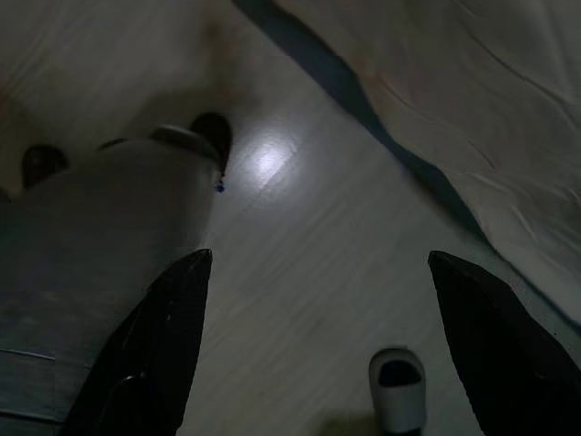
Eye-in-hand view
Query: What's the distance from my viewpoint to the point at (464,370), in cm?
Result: 9.0cm
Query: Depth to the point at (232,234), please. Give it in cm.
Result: 64.3cm
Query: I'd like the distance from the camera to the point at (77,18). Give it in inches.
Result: 21.1in
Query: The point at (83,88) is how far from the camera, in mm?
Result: 562mm
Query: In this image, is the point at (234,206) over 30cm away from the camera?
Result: Yes
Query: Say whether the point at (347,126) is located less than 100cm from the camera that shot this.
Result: Yes
